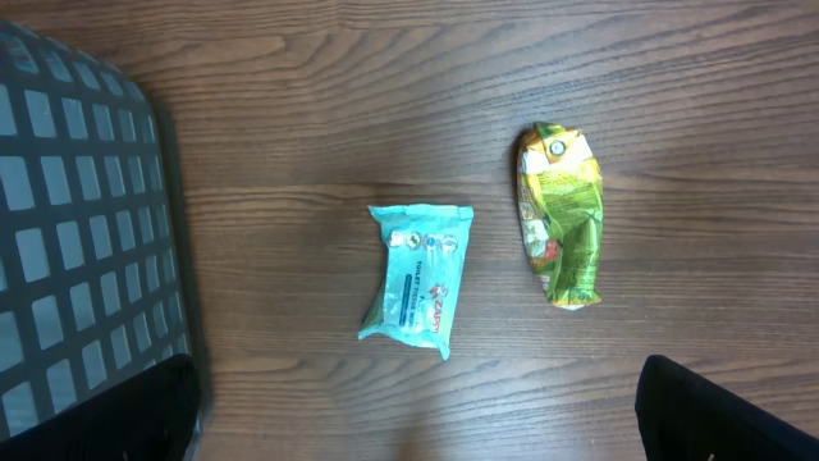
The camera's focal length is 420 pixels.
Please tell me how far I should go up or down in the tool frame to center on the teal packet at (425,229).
Move 7.6 centimeters down.
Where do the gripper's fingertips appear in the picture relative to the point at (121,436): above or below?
In the picture, the gripper's fingertips are above the point at (121,436).
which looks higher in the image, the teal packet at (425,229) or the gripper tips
The teal packet at (425,229) is higher in the image.
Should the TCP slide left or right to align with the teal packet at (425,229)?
Looks like right.
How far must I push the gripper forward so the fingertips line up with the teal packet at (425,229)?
About 23.4 centimeters.
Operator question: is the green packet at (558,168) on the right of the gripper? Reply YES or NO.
YES.
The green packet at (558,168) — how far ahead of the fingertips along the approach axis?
Approximately 20.9 centimeters.
